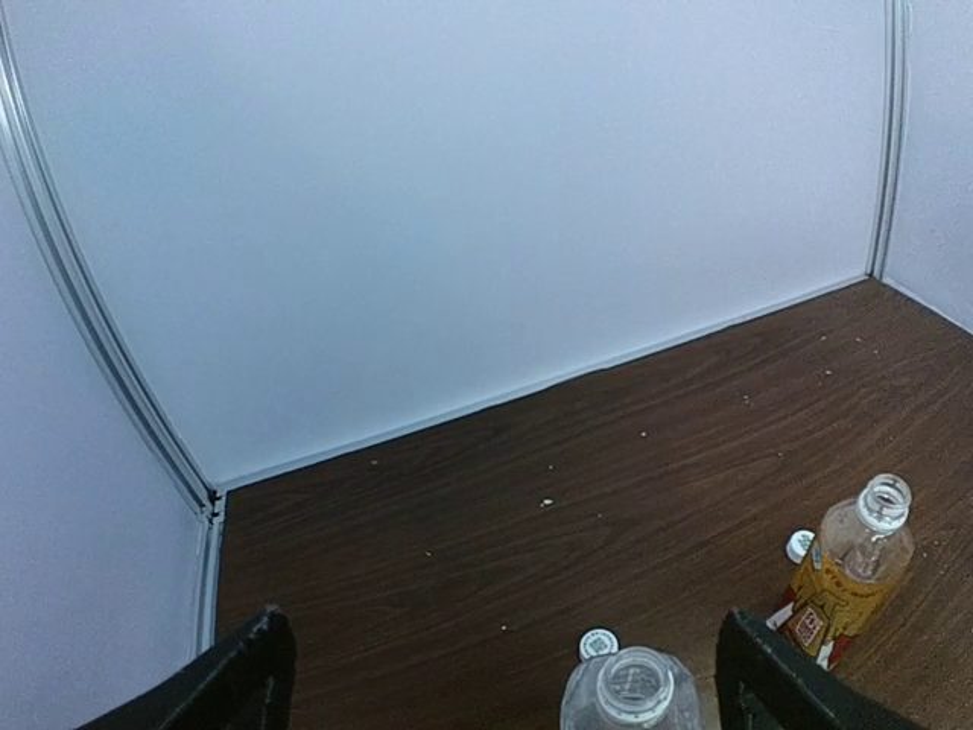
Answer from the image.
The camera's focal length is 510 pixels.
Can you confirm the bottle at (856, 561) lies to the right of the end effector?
yes

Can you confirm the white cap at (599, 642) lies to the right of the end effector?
yes

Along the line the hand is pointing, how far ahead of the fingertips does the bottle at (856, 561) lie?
10.6 centimetres

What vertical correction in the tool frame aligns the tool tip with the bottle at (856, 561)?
down: 10.1 centimetres

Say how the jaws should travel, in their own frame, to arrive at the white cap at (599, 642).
right: 7.4 centimetres, down: 24.4 centimetres, forward: 17.8 centimetres

